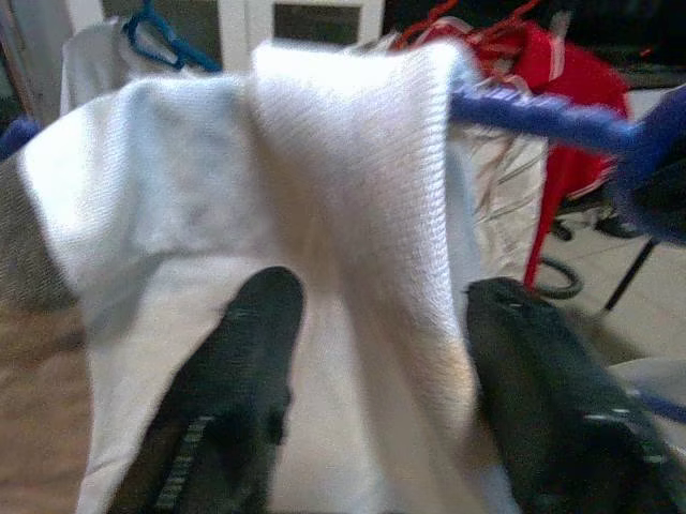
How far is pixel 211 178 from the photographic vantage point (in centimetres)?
10.7

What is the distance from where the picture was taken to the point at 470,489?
79 millimetres

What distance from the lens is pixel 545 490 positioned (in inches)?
2.48

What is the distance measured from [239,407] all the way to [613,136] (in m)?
0.086

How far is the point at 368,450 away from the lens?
11.6 cm

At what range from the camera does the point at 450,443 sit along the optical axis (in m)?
0.081

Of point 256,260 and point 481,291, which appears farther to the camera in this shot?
point 256,260

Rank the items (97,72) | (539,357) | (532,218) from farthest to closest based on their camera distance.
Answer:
(532,218) → (97,72) → (539,357)

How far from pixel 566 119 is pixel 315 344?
0.256ft

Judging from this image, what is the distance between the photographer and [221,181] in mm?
107

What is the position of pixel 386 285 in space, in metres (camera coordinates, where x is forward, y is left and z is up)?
(0.082, -0.008, -0.006)

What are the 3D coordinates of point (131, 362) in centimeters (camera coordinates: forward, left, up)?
(12.0, 6.0, -3.0)

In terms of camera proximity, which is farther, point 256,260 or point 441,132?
point 256,260

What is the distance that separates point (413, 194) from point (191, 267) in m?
0.072

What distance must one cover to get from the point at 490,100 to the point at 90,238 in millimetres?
92

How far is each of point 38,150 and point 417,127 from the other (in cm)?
8.8

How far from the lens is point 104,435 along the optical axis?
0.121 meters

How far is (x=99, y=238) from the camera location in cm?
10.1

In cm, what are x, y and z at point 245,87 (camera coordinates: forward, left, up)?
(8.8, 2.0, 3.5)

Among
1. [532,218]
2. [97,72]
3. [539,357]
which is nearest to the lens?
[539,357]

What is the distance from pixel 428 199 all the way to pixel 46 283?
0.092 meters

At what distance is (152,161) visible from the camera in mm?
103

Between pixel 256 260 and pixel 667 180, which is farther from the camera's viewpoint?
pixel 256 260
